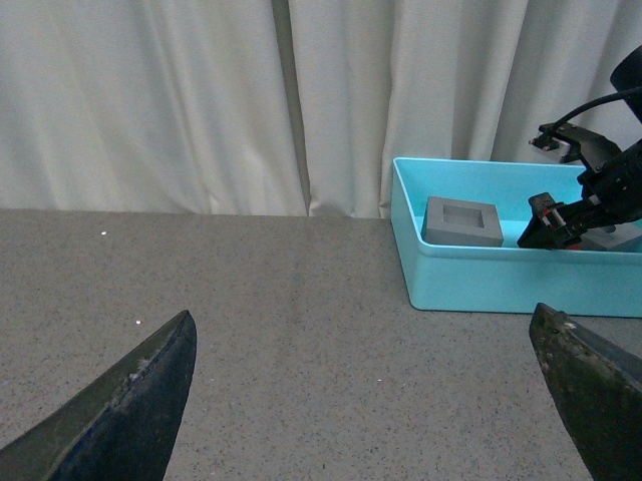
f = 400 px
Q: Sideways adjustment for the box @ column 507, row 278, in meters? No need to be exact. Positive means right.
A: +0.20
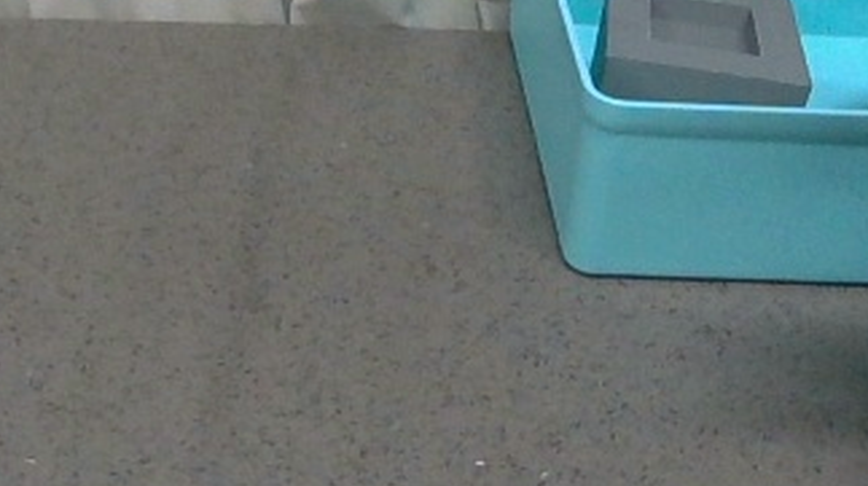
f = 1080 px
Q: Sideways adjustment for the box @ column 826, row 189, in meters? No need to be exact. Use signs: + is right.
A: +0.20
